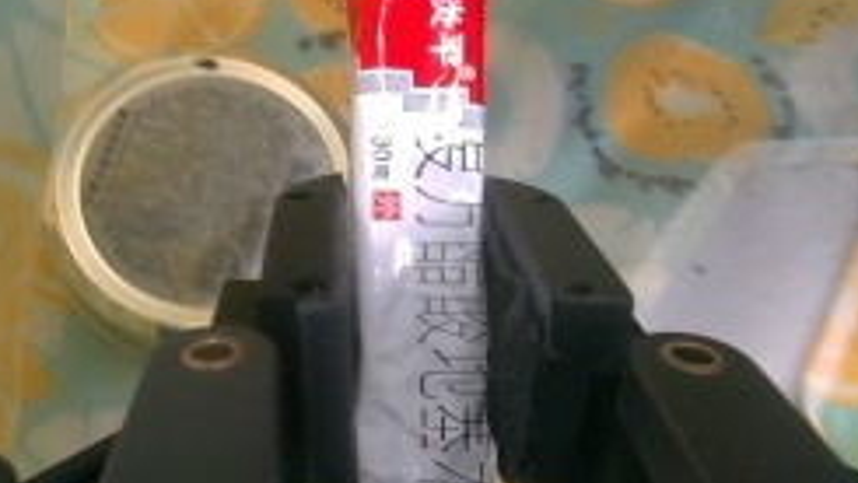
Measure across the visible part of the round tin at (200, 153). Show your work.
Actual size ≈ 6.0 cm
Edges: (87, 281), (271, 75)
Apparent size = √((271 − 87)² + (281 − 75)²) = 276 px
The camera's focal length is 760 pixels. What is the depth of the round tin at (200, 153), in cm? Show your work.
Depth = focal length × actual size / apparent size = 760 × 6.0 / 276 = 16.5 cm
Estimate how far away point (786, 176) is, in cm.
21.1
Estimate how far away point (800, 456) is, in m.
0.065
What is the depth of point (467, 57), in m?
0.088
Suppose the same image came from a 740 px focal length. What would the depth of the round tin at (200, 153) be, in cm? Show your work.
Depth = focal length × actual size / apparent size = 740 × 6.0 / 276 = 16.1 cm
